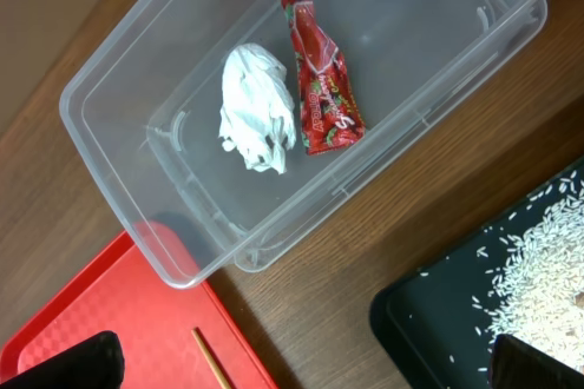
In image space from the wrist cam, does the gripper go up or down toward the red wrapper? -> Up
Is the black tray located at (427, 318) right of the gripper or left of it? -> Right
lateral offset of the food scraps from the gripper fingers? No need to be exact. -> Right by 8 inches
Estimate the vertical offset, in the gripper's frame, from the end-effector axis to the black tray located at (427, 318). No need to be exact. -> Down by 5 inches
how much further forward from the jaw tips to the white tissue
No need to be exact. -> 10 inches
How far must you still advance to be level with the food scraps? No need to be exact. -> 6 inches
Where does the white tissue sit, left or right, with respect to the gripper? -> Left
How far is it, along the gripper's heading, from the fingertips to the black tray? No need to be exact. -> 7 inches
